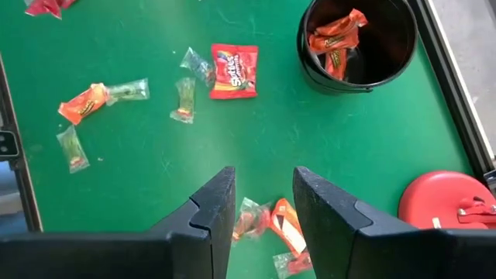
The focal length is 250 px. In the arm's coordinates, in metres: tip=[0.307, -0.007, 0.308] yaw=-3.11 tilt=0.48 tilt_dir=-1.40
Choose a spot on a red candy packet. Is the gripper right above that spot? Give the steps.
Red candy packet: at (235, 57)
Going straight down, the gripper lands at: (265, 170)
Error right in the picture ~ -0.051 m
Error up in the picture ~ 0.189 m
Picture right, in the arm's axes = (cos(yaw), sin(yaw)) = (cos(-3.11), sin(-3.11)) = (-1.000, -0.032)
Picture up, in the arm's axes = (-sin(yaw), cos(yaw)) = (0.032, -1.000)
Move = error right * picture right + error up * picture up = -0.051 * (-1.000, -0.032) + 0.189 * (0.032, -1.000) = (0.057, -0.187) m
Target = tip + move = (0.307, -0.007) + (0.057, -0.187) = (0.364, -0.194) m
Length of the move = sqrt(0.057**2 + (-0.187)**2) = 0.195 m
Lined up (within 0.02 m)? 0.195 >= 0.02, so no
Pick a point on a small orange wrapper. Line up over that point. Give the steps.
Small orange wrapper: at (87, 103)
Going straight down, the gripper lands at: (265, 170)
Error right in the picture ~ -0.297 m
Error up in the picture ~ 0.108 m
Picture right, in the arm's axes = (cos(yaw), sin(yaw)) = (cos(-3.11), sin(-3.11)) = (-1.000, -0.032)
Picture up, in the arm's axes = (-sin(yaw), cos(yaw)) = (0.032, -1.000)
Move = error right * picture right + error up * picture up = -0.297 * (-1.000, -0.032) + 0.108 * (0.032, -1.000) = (0.300, -0.098) m
Target = tip + move = (0.307, -0.007) + (0.300, -0.098) = (0.607, -0.105) m
Length of the move = sqrt(0.300**2 + (-0.098)**2) = 0.316 m
Lined up to begin with (within 0.02 m)? 0.316 >= 0.02, so no
